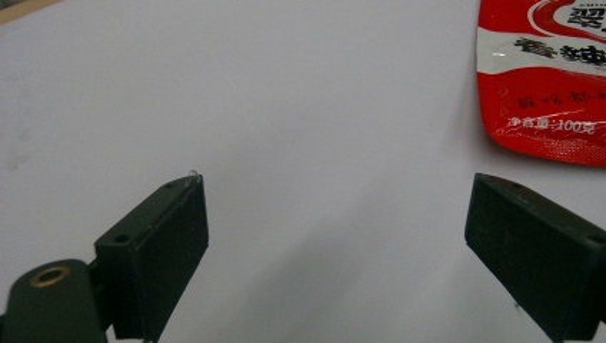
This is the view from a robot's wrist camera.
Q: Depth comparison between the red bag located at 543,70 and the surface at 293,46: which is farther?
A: the surface at 293,46
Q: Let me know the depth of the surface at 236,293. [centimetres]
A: ~13.7 cm
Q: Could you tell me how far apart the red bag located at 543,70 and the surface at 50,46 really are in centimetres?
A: ~35.9 cm
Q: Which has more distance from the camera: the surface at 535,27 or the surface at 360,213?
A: the surface at 535,27
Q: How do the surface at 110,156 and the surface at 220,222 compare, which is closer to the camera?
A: the surface at 220,222
